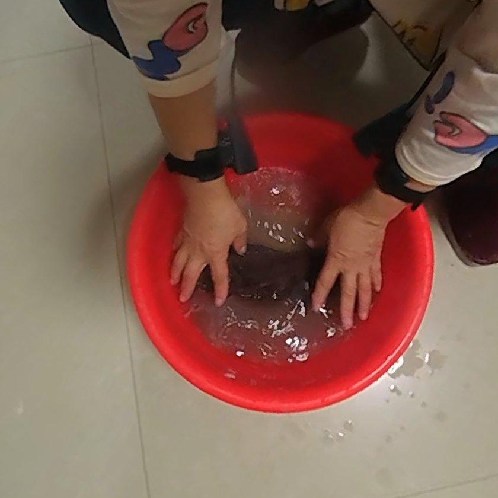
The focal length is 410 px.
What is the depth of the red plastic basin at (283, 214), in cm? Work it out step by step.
Edge pixels: (126, 261), (434, 261)
Actual size ≈ 41.0 cm
Apparent size = 434 - 126 = 308 px
Distance = focal length * actual size / apparent size = 410 * 41.0 / 308 = 54.6 cm
